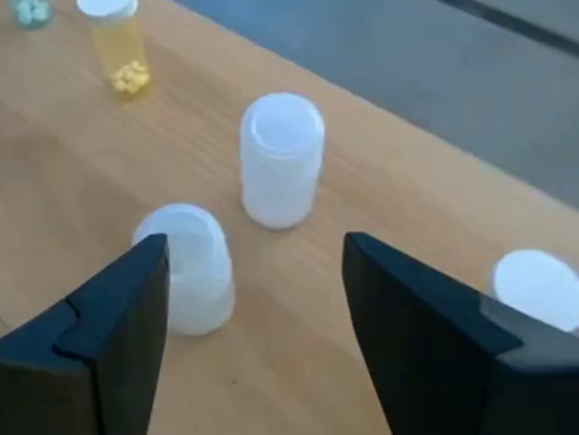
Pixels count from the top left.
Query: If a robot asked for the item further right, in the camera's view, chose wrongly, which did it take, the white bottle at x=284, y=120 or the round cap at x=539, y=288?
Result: the white bottle
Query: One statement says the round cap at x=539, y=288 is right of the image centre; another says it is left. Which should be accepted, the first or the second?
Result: the first
